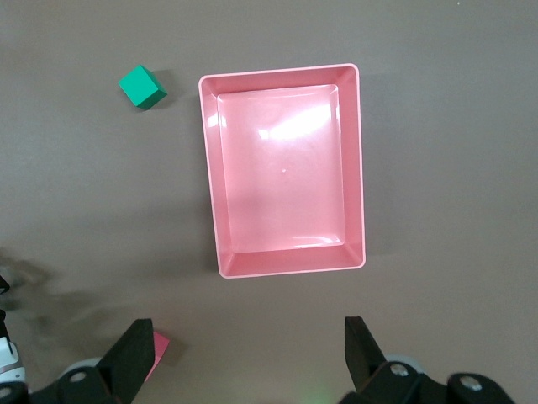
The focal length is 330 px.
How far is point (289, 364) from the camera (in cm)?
67.2
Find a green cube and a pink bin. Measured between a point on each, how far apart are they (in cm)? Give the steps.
Green cube: pixel (140, 86), depth ≈ 53.2 cm
Pink bin: pixel (282, 128), depth ≈ 59.1 cm
Difference in the image plane ≈ 24.2 cm
Depth difference = 59.1 − 53.2 = 5.9 cm
Total distance = √(difference in the image plane² + depth difference²) = √(24.2² + 5.9²) = 24.9 cm
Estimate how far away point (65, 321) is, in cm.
65.5
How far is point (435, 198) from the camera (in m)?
0.612
